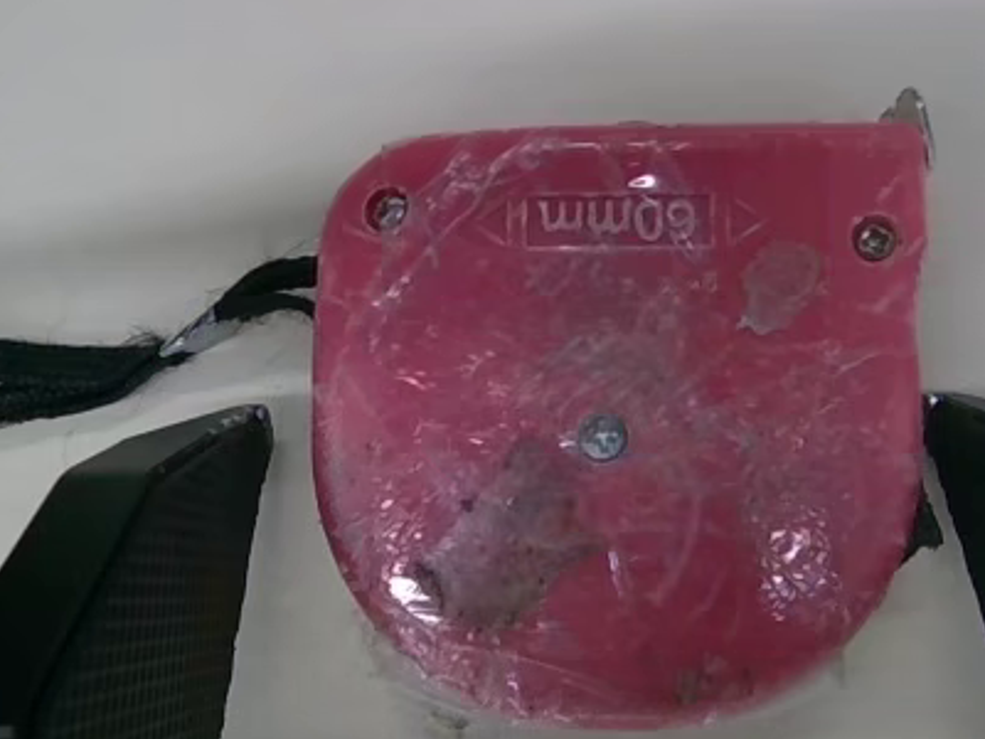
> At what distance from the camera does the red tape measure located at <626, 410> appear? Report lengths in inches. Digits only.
3.4
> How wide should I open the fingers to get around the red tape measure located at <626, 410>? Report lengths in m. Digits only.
0.056
